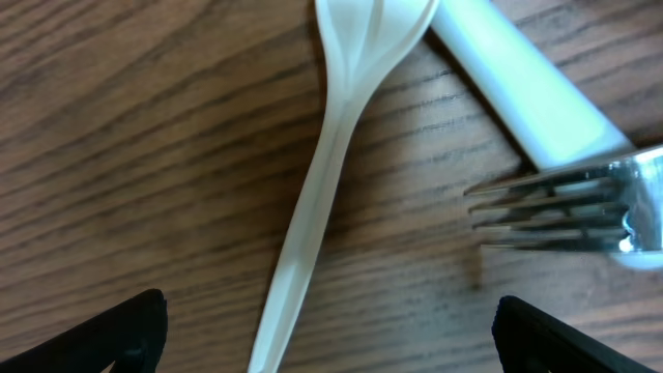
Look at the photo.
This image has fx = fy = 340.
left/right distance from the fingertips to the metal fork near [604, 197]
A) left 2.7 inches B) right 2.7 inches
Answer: B
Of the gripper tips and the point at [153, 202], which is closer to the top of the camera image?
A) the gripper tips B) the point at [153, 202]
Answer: B
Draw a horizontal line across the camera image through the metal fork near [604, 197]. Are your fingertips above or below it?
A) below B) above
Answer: A
